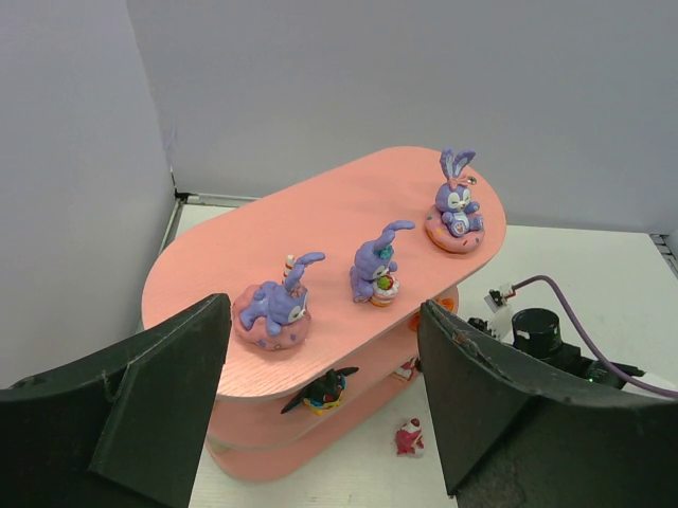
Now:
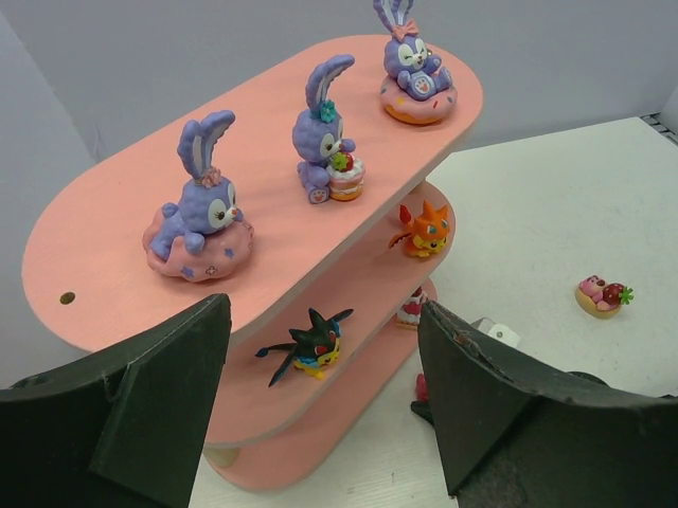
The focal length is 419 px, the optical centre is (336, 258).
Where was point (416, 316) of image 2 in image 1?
[404, 371]
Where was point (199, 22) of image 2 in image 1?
[290, 69]
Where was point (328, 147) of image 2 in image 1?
[379, 273]
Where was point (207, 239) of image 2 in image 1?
[282, 328]
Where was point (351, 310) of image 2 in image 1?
[357, 368]
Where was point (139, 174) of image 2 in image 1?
[232, 240]
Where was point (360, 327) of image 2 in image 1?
[361, 381]
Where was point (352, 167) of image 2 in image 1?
[391, 288]
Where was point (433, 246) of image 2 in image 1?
hidden
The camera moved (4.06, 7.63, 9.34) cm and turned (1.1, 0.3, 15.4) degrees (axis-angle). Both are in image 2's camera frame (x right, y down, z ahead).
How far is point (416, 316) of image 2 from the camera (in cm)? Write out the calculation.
In image 1: (404, 371)
Lens distortion: small
With the camera's turn undone = (404, 371) rotated by (-1.1, -0.3, -15.4) degrees = (431, 357)
Shift in y = 357 - 316 = 41 px
Pixels from centre = 357 - 258 = 99 px
Depth = (focal length * move down - pixels from centre * move ahead) / shift = (419 * 7.63 - 99 * 9.34) / 41 = (3196.97 - 924.66) / 41 = 2272.31 / 41 = 55.4 cm
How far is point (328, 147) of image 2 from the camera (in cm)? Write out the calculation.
In image 1: (379, 273)
Lens distortion: small
With the camera's turn undone = (379, 273) rotated by (-1.1, -0.3, -15.4) degrees = (380, 269)
Shift in y = 269 - 147 = 122 px
Pixels from centre = 269 - 258 = 11 px
Depth = (focal length * move down - pixels from centre * move ahead) / shift = (419 * 7.63 - 11 * 9.34) / 122 = (3196.97 - 102.74) / 122 = 3094.23 / 122 = 25.4 cm
